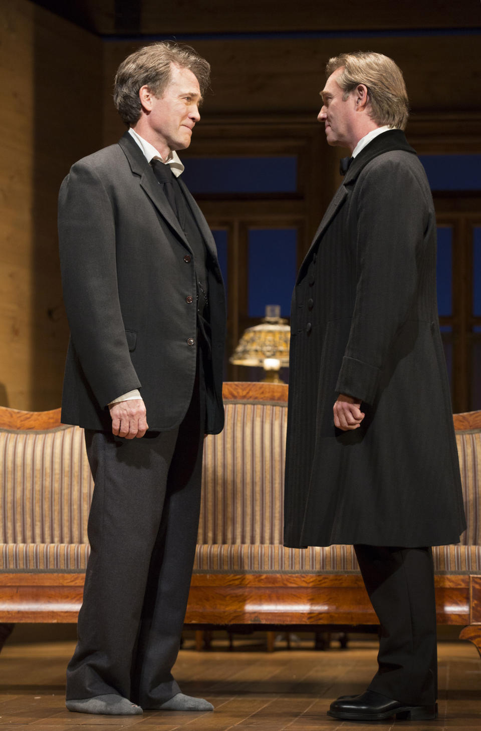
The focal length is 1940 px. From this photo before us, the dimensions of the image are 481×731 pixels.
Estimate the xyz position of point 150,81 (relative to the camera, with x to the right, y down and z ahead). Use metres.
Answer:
(-0.24, -0.74, 5.06)

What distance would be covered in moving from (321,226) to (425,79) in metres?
7.61

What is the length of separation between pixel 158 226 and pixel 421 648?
1259mm

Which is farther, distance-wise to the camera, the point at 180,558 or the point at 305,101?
the point at 305,101

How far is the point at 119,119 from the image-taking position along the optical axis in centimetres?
1234

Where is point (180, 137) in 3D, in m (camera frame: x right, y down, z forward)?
(-0.16, -0.60, 5.09)

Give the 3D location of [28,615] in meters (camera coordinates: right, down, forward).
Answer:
(-0.64, 0.76, 5.88)

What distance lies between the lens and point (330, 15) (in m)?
12.0

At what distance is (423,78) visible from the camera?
12258mm

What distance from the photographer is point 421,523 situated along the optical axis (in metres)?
4.44

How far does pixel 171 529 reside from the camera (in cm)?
506

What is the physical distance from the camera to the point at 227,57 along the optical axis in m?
12.4

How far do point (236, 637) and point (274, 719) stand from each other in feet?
20.1

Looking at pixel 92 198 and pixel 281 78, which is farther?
pixel 281 78

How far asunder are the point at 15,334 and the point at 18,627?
163 cm

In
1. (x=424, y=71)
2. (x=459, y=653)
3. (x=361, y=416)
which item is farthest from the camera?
(x=424, y=71)

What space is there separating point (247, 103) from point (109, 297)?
8.04m

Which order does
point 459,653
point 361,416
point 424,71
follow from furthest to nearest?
point 424,71
point 459,653
point 361,416

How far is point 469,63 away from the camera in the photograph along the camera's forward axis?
12234 mm

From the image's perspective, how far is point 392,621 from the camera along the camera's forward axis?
4469 millimetres

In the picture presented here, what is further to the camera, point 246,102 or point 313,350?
point 246,102

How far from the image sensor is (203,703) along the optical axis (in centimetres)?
487

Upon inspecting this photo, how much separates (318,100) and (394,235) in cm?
809
